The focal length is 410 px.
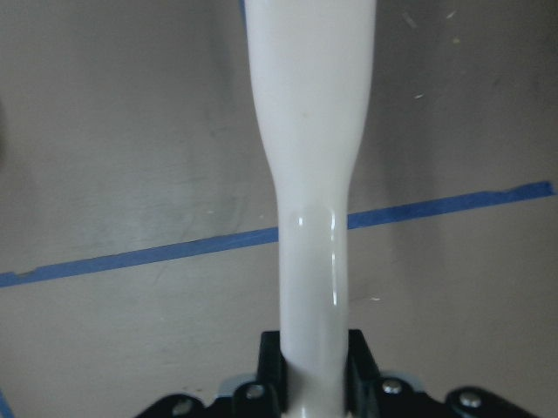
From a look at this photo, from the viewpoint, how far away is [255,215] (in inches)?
9.77

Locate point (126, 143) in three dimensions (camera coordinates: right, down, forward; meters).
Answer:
(-0.089, -0.039, 0.236)

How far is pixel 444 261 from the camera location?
0.254m

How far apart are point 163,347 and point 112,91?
171 mm

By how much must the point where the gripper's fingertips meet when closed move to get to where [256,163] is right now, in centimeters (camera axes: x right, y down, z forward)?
(-2.6, -8.6, 7.7)

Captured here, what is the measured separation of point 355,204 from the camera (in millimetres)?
244

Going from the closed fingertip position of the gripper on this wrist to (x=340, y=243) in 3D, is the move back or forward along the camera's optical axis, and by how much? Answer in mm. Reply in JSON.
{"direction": "back", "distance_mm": 34}

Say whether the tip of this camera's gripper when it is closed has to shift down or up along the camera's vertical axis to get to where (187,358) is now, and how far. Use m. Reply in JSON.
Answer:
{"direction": "down", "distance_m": 0.046}

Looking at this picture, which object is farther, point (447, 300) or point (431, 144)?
point (447, 300)

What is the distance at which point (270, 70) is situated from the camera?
116 millimetres

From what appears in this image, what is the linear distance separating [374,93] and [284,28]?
0.403ft

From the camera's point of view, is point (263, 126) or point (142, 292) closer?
point (263, 126)

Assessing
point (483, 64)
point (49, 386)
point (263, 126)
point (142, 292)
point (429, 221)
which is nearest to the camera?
point (263, 126)

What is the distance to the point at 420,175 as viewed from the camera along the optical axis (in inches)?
9.34

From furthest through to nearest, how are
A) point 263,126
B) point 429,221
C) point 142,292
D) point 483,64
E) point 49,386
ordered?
1. point 49,386
2. point 142,292
3. point 429,221
4. point 483,64
5. point 263,126

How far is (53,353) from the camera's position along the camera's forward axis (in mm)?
285

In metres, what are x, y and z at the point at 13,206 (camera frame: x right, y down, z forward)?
(-0.166, -0.002, 0.251)

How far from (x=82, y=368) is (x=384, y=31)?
29.5 centimetres

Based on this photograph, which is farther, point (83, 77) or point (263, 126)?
point (83, 77)

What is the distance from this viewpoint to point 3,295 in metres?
0.271

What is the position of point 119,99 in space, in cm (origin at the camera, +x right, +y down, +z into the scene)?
(-9.1, -6.3, 22.9)

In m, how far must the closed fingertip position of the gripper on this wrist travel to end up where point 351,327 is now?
0.118

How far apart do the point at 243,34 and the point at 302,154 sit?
0.126 m

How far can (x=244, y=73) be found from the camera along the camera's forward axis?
0.222 m

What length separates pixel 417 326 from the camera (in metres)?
0.269

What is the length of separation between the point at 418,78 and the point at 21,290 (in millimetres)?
283

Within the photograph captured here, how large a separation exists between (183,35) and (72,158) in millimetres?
98
